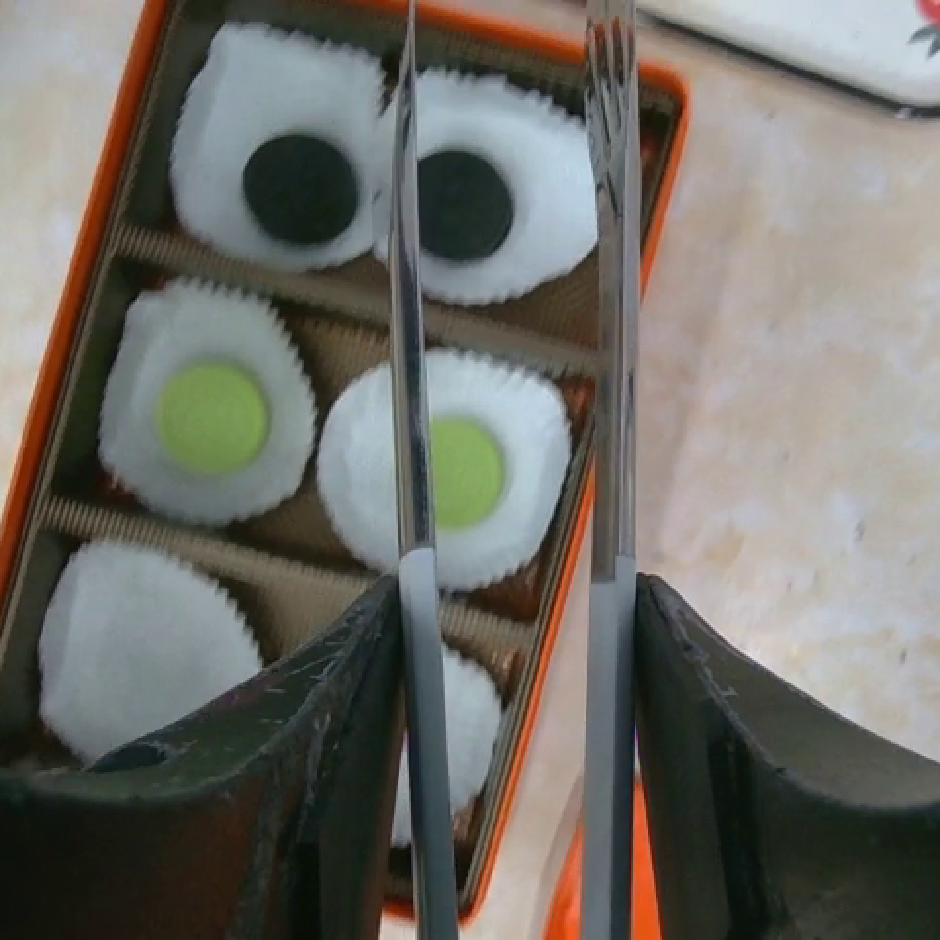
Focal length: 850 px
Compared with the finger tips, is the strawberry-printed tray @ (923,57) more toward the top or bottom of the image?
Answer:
The strawberry-printed tray @ (923,57) is nearer the top of the image than the finger tips.
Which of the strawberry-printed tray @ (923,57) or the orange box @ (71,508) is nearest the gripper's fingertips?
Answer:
The answer is the orange box.
